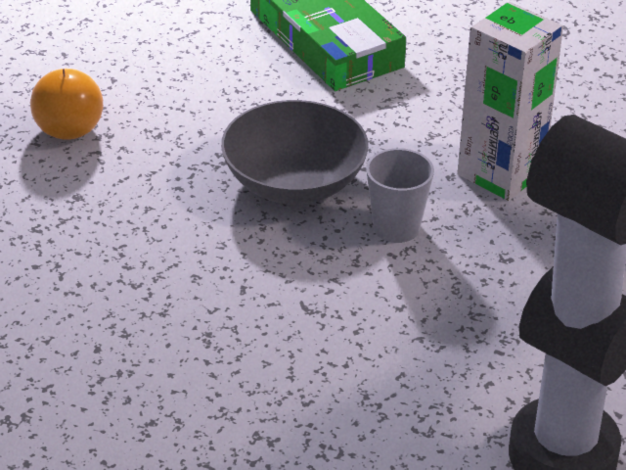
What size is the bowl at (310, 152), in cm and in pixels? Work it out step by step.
True size: about 15.8 cm
Edges: (223, 152), (367, 152)
Size in pixels = 367 - 223 = 144 px
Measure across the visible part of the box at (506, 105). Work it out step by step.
True size: about 21.1 cm
Edges: (495, 193), (519, 6)
Size in pixels = sqrt((519 - 495)^2 + (193 - 6)^2) = 189 px
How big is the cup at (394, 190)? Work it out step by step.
True size: about 9.9 cm
Edges: (382, 239), (405, 149)
Size in pixels = sqrt((405 - 382)^2 + (239 - 149)^2) = 93 px
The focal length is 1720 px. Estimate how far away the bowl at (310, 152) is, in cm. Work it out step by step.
Distance = focal length * true size / size in pixels = 1720 * 15.8 / 144 = 188.7 cm
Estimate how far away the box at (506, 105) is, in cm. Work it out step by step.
Distance = focal length * true size / size in pixels = 1720 * 21.1 / 189 = 192.0 cm
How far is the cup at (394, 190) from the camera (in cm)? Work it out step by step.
Distance = focal length * true size / size in pixels = 1720 * 9.9 / 93 = 183.1 cm
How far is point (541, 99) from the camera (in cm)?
184.7
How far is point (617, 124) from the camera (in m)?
2.01
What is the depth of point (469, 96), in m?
1.86
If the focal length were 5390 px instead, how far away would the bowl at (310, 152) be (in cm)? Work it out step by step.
Distance = focal length * true size / size in pixels = 5390 * 15.8 / 144 = 591.4 cm
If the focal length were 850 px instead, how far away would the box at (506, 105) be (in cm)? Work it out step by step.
Distance = focal length * true size / size in pixels = 850 * 21.1 / 189 = 94.9 cm
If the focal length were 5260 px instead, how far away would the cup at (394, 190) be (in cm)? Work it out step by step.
Distance = focal length * true size / size in pixels = 5260 * 9.9 / 93 = 559.9 cm
